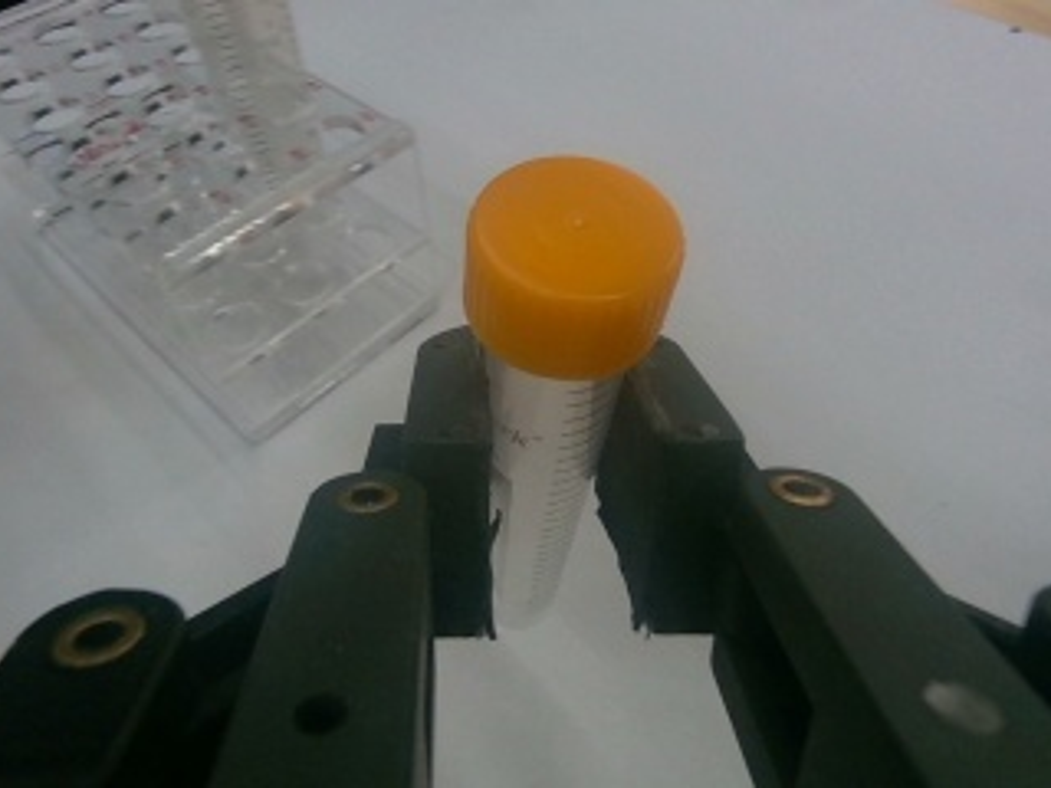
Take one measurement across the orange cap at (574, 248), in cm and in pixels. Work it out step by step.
True size ≈ 1.9 cm
Opposite edges: (567, 379), (579, 159)
Size in the image = √((579 - 567)² + (379 - 159)²) = 220 px
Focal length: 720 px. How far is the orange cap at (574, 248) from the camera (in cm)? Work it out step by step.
Depth = focal length × true size / size in the image = 720 × 1.9 / 220 = 6.2 cm
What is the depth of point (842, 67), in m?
0.332
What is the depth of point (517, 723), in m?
0.173
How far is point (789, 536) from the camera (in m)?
0.066
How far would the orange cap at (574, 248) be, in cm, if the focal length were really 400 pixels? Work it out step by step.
Depth = focal length × true size / size in the image = 400 × 1.9 / 220 = 3.5 cm
